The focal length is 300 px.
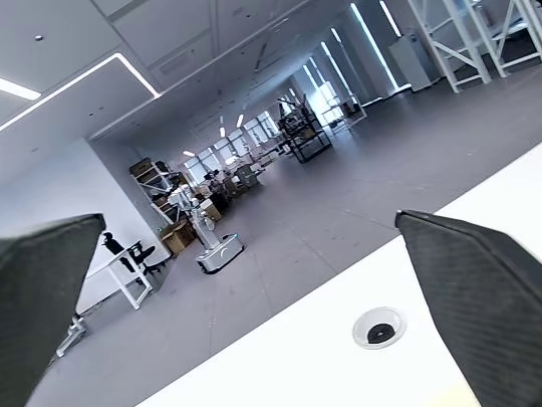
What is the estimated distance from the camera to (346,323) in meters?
0.368

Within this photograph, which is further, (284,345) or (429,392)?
(284,345)

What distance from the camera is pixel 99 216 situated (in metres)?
0.091

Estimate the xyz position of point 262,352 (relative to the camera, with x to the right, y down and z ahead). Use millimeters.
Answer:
(-12, 206, 415)

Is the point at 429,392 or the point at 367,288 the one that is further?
the point at 367,288

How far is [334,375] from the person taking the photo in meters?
0.308

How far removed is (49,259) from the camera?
68 mm

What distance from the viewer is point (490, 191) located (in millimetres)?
468

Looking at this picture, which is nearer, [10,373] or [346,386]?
[10,373]

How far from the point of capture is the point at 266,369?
37.5 centimetres

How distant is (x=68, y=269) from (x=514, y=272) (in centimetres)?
9.6

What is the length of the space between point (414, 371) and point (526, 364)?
0.859 feet

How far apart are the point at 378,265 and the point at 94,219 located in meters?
0.421

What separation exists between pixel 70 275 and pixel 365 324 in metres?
0.338

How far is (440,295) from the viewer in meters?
0.075

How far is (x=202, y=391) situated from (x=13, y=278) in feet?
1.390

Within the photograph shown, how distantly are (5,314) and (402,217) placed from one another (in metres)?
0.096

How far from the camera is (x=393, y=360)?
0.939 ft

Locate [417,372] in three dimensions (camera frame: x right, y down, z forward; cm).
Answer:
(12.8, 14.8, 26.3)

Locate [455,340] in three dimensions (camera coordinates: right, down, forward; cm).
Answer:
(4.3, 3.2, 7.0)

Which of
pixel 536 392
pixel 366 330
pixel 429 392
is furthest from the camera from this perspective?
pixel 366 330

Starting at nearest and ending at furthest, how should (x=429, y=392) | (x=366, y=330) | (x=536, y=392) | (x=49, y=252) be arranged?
(x=536, y=392), (x=49, y=252), (x=429, y=392), (x=366, y=330)

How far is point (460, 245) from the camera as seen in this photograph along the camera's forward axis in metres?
0.066
